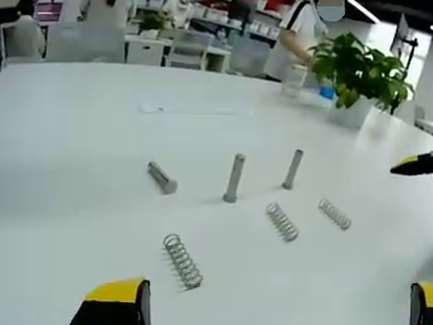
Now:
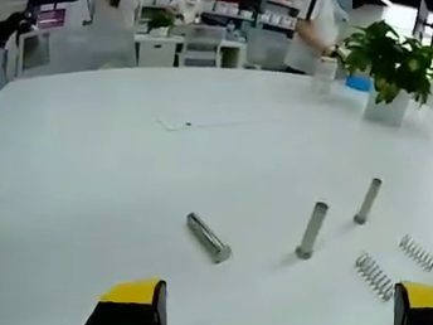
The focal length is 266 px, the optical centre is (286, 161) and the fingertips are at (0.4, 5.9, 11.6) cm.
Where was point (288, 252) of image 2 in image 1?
[218, 196]
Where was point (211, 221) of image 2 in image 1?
[166, 170]
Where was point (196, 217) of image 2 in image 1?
[154, 164]
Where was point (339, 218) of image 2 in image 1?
[269, 183]
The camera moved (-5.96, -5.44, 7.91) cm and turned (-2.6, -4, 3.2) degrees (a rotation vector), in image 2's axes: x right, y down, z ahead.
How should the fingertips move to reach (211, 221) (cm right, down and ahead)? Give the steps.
Match in image 1: (166, 170)
Lens distortion: large, but it has little effect on this depth
With the camera's turn undone = (166, 170) rotated by (2.6, 4, -3.2) degrees = (188, 164)
Disparity in y = 164 − 221 = -57 px
Pixels from centre = 164 − 161 = 3 px
Depth = (focal length × move down − pixels from centre × move ahead) / disparity = (266 × (-5.44) − 3 × 7.91) / (-57) = (-1447.04 − 23.73) / (-57) = -1470.77 / (-57) = 25.8 cm
Right of the camera ≈ -7.6 cm
Down from the camera ≈ 6.1 cm
Offset = (right, down, depth) − fingertips = (-7.6, 6.1, 25.8) − (0.4, 5.9, 11.6) = (-8.0, 0.2, 14.2) cm
Would the fingertips close on that exact spot? no
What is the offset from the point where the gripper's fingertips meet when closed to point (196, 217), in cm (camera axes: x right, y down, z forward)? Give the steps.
Match in image 1: (154, 164)
Lens distortion: large, but it has little effect on this depth
With the camera's turn undone = (154, 164) rotated by (2.6, 4, -3.2) degrees = (176, 159)
Disparity in y = 159 − 217 = -58 px
Pixels from centre = 159 − 161 = -2 px
Depth = (focal length × move down − pixels from centre × move ahead) / disparity = (266 × (-5.44) − (-2) × 7.91) / (-58) = (-1447.04 − (-15.82)) / (-58) = -1431.22 / (-58) = 24.7 cm
Right of the camera ≈ -8.8 cm
Down from the camera ≈ 5.5 cm
Offset = (right, down, depth) − fingertips = (-8.8, 5.5, 24.7) − (0.4, 5.9, 11.6) = (-9.2, -0.4, 13.1) cm
Would the fingertips close on that exact spot? no
